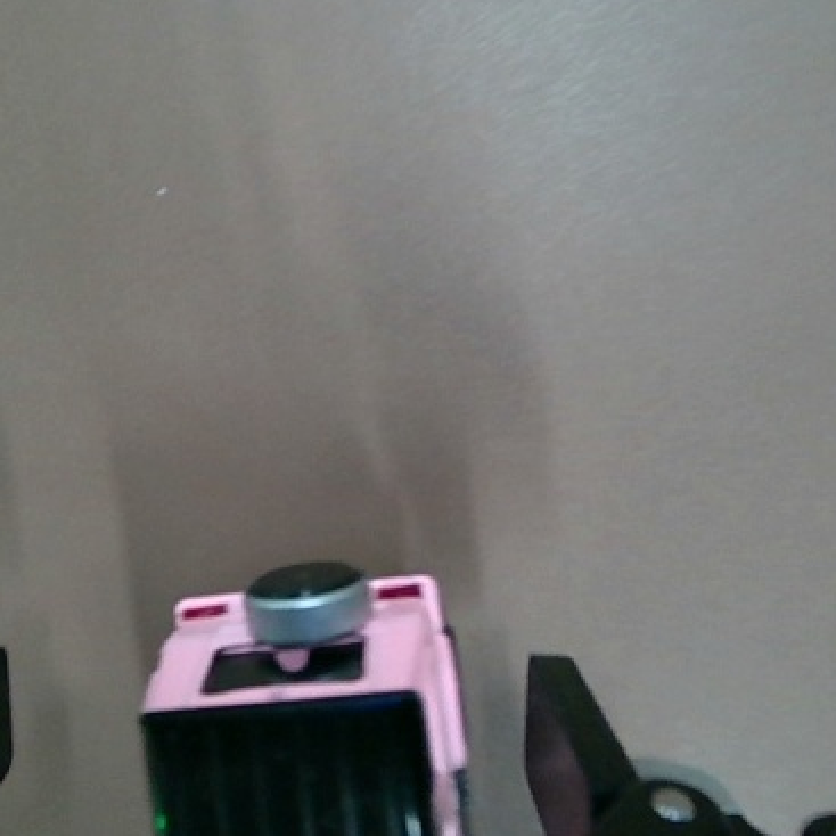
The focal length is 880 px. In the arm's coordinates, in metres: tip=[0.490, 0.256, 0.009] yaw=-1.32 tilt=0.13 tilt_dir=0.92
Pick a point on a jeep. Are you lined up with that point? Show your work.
Jeep: pixel (308, 761)
Going straight down, the gripper lands at: (275, 672)
Error right in the image ≈ 0.010 m
Error up in the image ≈ 0.003 m
Image right, in the arm's axes = (cos(yaw), sin(yaw)) = (cos(-1.32), sin(-1.32)) = (0.248, -0.969)
Image up, in the arm's axes = (-sin(yaw), cos(yaw)) = (0.969, 0.248)
Move = error right * image right + error up * image up = 0.010 * (0.248, -0.969) + 0.003 * (0.969, 0.248) = (0.005, -0.009) m
New position = tip + move = (0.490, 0.256) + (0.005, -0.009) = (0.495, 0.247) m
Distance to move = sqrt(0.005^2 + (-0.009)^2) = 0.010 m
Lined up (within 0.02 m)? 0.010 < 0.02, so yes
